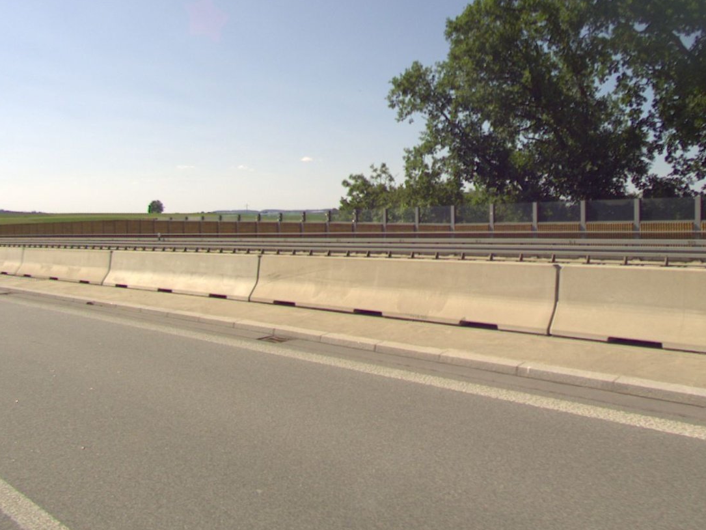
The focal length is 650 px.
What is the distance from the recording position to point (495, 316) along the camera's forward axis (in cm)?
797

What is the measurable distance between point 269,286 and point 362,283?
89.0 inches

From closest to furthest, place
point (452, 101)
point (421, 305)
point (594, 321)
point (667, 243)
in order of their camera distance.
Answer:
point (594, 321)
point (421, 305)
point (667, 243)
point (452, 101)

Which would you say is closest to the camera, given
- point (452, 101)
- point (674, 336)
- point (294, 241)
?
point (674, 336)

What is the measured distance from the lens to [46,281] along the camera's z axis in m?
18.7

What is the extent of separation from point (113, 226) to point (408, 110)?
27.6m

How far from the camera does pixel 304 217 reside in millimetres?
34212

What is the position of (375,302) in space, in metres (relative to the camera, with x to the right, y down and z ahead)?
(0.34, 0.52, 9.50)

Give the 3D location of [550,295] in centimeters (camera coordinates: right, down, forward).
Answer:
(233, 35, 748)

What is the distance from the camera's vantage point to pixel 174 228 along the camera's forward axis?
43.8 m

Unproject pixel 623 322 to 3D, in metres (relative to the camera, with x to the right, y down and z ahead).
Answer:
(2.92, 0.61, 6.82)

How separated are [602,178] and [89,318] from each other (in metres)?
23.5

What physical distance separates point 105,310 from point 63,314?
0.78 meters

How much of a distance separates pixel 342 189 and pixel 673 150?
1029 inches

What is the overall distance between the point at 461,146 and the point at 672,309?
82.0 ft

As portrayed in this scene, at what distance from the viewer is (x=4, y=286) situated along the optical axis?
18.6 m

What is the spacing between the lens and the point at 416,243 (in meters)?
26.8

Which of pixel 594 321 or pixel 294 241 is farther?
pixel 294 241

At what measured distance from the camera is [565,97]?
29.5m

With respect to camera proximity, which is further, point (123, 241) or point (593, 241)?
point (123, 241)

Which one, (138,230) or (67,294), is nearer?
(67,294)

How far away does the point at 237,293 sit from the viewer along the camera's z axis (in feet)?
39.5

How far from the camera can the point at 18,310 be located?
1356 cm
